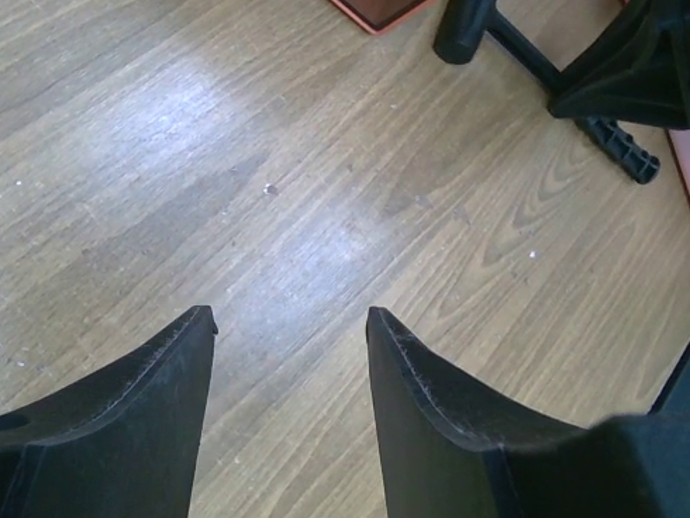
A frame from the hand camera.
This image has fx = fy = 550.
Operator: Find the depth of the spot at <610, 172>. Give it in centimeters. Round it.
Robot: 40
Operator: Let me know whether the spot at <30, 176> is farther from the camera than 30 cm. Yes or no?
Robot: No
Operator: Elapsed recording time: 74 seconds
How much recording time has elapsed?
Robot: 74 seconds
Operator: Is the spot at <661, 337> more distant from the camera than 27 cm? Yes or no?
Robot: Yes
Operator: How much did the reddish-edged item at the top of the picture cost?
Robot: Can't tell from the photo
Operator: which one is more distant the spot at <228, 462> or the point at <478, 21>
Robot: point at <478, 21>
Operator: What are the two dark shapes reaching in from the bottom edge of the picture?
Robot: They are the two fingers of the gripper.
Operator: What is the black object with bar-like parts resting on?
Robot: The wood-grain surface
